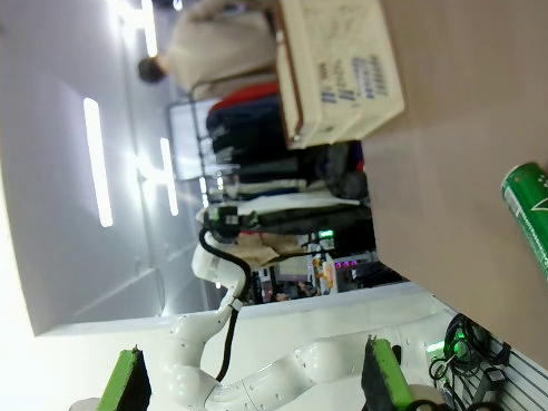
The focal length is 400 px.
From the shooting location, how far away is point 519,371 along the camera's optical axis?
614 millimetres

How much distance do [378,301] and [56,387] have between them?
157.1cm

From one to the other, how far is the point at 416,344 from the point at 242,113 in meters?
1.42

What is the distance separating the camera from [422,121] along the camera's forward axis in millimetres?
666

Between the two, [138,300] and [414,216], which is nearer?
[414,216]

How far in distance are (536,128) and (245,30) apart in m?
2.31

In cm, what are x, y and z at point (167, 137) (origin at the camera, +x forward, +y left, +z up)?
(476.1, 128.2, 83.4)

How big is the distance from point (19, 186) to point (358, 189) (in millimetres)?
1741

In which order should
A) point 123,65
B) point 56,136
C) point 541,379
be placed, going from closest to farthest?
point 541,379, point 56,136, point 123,65

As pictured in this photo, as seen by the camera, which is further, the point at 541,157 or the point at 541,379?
the point at 541,379

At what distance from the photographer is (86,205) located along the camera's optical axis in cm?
263.8

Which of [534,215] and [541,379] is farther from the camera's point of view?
[541,379]

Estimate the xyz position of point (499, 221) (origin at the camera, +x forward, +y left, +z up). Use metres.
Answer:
(0.457, -0.285, -0.017)

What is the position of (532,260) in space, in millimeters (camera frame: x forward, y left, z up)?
(388, -291, -57)

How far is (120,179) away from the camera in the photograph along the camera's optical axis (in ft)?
11.24

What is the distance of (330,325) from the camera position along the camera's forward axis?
1614mm

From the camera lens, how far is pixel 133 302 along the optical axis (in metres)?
3.03

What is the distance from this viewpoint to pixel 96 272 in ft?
8.39

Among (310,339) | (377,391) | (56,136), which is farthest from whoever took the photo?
(56,136)

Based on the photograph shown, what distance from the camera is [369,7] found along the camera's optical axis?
2.410ft

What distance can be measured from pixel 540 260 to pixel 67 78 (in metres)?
3.16

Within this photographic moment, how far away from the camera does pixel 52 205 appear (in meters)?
2.19

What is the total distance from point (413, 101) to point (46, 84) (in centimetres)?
253.9
